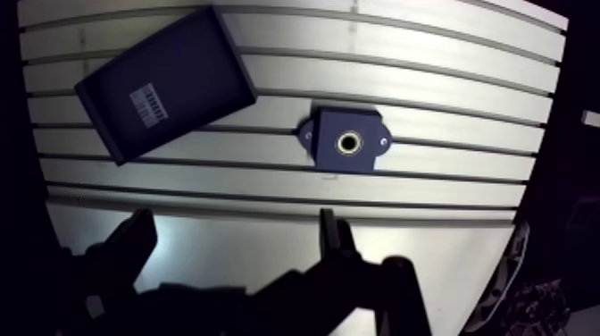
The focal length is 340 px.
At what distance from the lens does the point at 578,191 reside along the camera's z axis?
1.62 metres

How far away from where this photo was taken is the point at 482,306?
591mm

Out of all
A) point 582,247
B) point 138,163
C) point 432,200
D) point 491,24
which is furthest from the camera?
point 582,247

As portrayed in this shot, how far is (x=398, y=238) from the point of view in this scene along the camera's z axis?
49.7 centimetres

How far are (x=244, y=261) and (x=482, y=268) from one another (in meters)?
0.42

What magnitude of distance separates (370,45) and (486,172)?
0.26m

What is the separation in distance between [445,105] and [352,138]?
13.6 centimetres

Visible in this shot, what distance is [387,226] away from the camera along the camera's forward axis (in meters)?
0.49

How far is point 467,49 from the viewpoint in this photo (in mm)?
378

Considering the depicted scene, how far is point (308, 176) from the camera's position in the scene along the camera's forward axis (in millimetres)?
459

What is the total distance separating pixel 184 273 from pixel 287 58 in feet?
1.21

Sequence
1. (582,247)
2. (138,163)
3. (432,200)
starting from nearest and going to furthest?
(138,163) < (432,200) < (582,247)

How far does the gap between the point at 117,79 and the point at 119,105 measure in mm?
36

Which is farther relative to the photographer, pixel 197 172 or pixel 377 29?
pixel 197 172

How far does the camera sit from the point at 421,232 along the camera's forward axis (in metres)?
0.49

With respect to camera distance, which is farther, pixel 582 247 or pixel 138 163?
pixel 582 247

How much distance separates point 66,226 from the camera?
479 mm

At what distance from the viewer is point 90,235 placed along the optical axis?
48.7 centimetres

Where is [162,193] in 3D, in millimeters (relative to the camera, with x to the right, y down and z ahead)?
(-192, 23, 467)

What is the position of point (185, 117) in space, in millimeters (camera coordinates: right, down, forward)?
(-139, -75, 410)

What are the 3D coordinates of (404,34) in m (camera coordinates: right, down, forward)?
(0.129, -0.171, 0.371)

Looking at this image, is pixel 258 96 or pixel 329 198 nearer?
pixel 258 96

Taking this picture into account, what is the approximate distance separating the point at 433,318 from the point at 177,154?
551 mm
